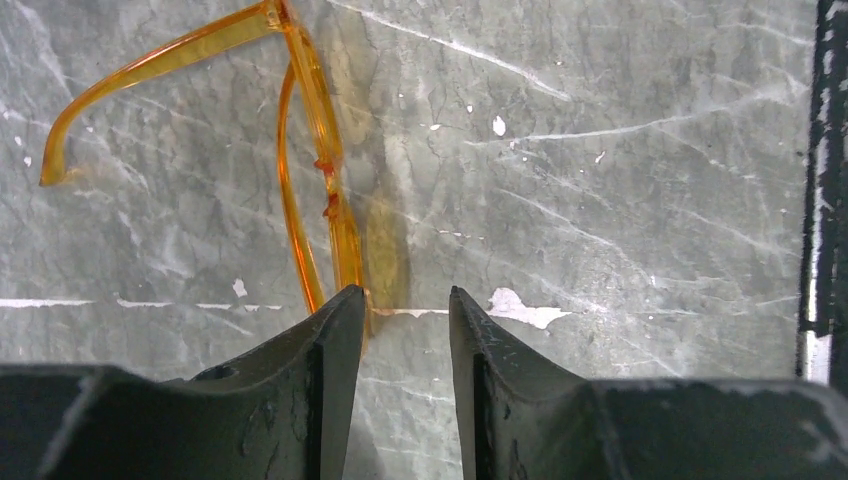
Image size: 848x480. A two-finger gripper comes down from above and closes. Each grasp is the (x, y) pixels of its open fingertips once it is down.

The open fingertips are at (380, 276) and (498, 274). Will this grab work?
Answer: No

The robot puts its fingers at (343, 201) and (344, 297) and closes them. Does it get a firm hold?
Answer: No

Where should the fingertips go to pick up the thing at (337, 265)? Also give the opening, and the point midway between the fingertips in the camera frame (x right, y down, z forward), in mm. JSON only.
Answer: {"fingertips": [[295, 222], [390, 288]], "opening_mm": 53, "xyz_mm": [-37, 6, 198]}

